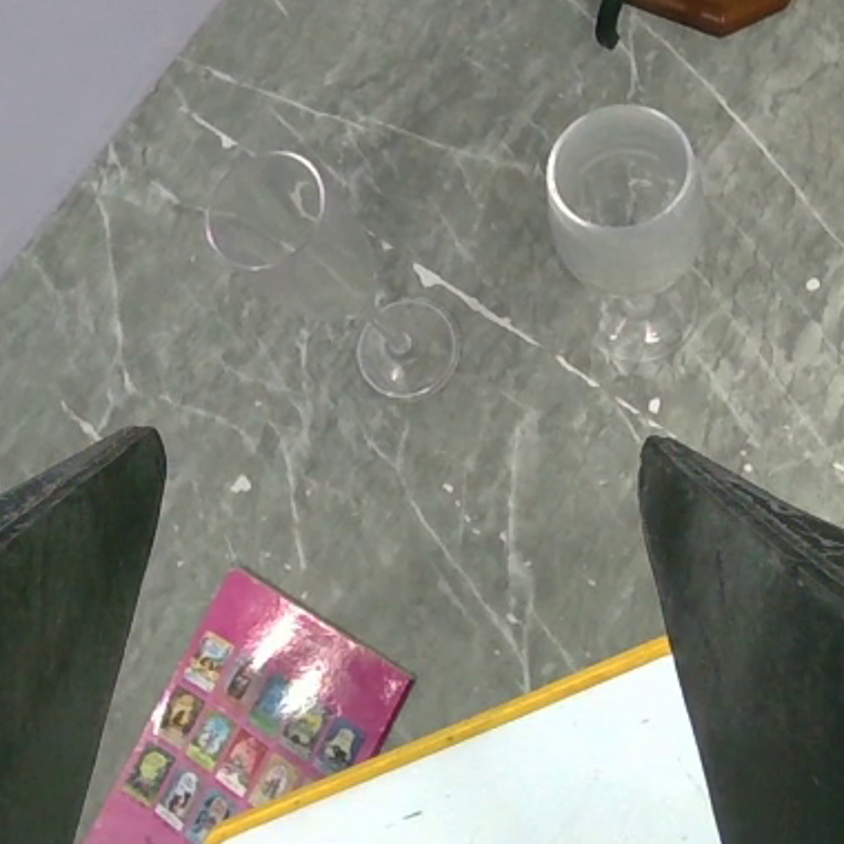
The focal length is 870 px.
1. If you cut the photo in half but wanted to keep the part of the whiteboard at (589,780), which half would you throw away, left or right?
left
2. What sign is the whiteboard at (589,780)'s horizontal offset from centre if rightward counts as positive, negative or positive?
positive
